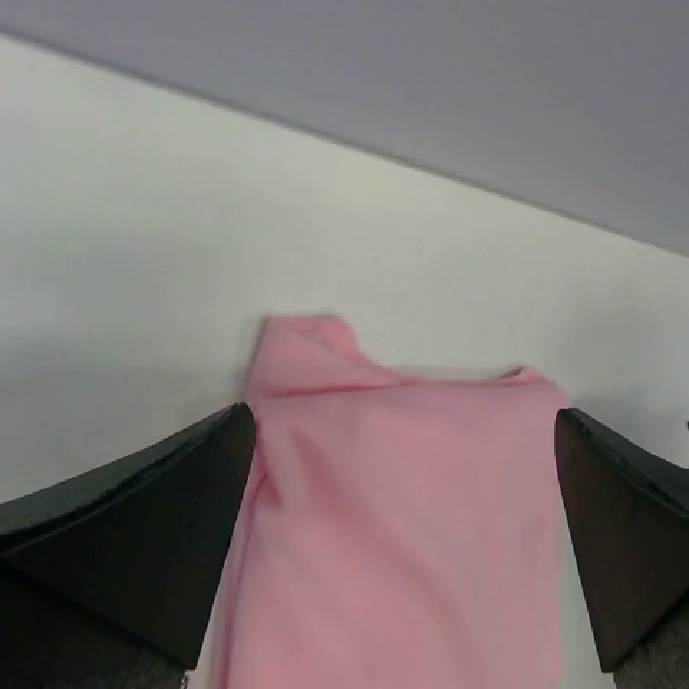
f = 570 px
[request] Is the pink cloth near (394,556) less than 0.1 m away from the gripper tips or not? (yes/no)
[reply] no
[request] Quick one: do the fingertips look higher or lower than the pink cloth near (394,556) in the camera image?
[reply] higher
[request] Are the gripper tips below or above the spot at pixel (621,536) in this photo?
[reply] above
